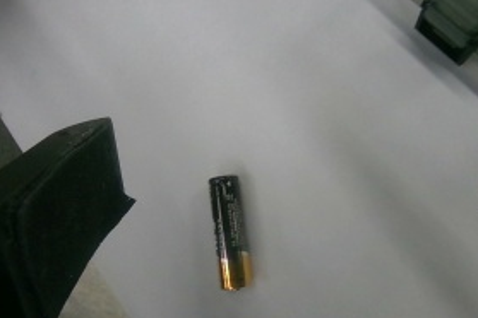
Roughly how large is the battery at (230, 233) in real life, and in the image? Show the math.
Real size ~ 4.8 cm
Endpoints: (223, 176), (238, 287)
Apparent size = sqrt((238 - 223)**2 + (287 - 176)**2) = 112 px
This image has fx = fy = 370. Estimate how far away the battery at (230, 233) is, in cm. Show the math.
Distance = focal length * real size / apparent size = 370 * 4.8 / 112 = 15.9 cm
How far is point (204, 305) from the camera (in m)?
0.17
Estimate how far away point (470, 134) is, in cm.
15.9
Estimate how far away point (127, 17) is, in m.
0.21
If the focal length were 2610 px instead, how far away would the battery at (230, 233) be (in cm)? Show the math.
Distance = focal length * real size / apparent size = 2610 * 4.8 / 112 = 111.9 cm
